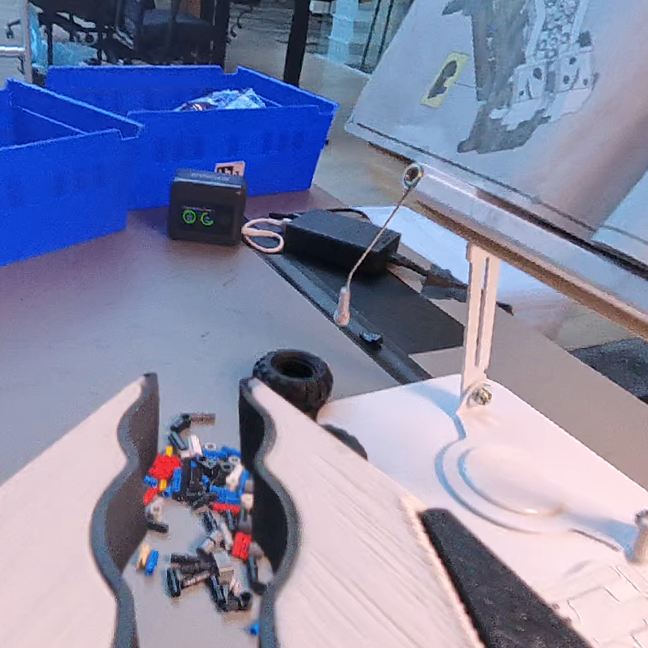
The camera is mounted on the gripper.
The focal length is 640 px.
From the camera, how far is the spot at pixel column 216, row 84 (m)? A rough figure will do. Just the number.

0.94

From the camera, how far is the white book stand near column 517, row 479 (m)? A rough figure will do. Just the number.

0.41

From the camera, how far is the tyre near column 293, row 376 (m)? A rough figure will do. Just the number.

0.47

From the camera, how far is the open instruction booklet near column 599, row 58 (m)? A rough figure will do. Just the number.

0.33

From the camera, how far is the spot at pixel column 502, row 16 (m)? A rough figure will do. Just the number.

0.38

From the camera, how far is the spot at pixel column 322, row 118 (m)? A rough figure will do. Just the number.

0.83

